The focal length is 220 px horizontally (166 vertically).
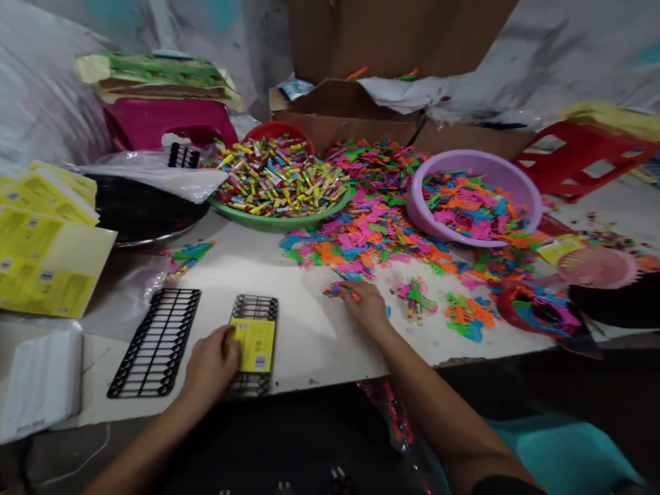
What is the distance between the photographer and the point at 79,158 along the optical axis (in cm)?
40.7

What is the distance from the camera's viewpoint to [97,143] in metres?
0.466

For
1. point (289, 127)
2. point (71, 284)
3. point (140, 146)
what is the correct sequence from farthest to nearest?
1. point (289, 127)
2. point (140, 146)
3. point (71, 284)

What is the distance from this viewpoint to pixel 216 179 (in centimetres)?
37.2

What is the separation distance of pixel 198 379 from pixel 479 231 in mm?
659

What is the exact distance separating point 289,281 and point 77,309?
38.6 cm

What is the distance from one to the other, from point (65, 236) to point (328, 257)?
497mm

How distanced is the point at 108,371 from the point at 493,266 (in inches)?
34.94

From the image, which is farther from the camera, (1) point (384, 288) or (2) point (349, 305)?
(1) point (384, 288)

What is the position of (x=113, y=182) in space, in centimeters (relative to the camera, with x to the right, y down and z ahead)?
(-34.5, -13.7, 29.8)

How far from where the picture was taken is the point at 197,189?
35.0cm

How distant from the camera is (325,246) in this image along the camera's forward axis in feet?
1.810

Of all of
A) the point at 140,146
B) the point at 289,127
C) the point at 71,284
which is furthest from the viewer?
the point at 289,127

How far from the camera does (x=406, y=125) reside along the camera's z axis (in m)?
0.780

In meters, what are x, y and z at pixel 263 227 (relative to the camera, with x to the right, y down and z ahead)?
(-0.153, -0.059, 0.478)

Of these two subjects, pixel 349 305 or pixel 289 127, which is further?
pixel 289 127

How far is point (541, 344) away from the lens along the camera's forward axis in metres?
0.544

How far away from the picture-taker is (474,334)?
0.510 m

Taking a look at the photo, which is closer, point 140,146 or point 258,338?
point 258,338

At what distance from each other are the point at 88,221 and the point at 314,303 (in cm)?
45.4

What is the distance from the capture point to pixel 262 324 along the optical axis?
1.252 ft

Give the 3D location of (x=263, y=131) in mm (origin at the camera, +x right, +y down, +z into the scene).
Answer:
(-202, -464, 634)

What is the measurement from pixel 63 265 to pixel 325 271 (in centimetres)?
48.9
